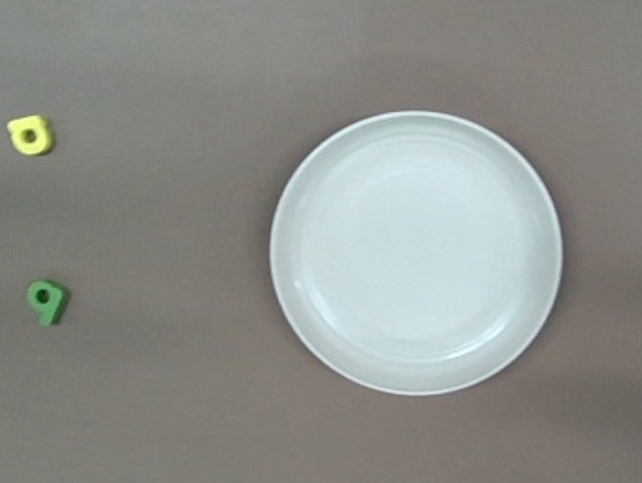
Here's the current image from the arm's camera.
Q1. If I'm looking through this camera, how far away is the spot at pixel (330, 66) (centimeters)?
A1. around 48.4cm

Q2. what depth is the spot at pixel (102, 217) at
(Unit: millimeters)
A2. around 538mm

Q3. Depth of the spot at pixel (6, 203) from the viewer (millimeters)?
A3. around 550mm

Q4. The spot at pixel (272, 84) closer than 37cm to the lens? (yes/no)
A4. no

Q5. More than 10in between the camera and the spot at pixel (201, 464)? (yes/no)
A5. yes

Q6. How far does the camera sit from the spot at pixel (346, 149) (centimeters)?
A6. around 47.9cm

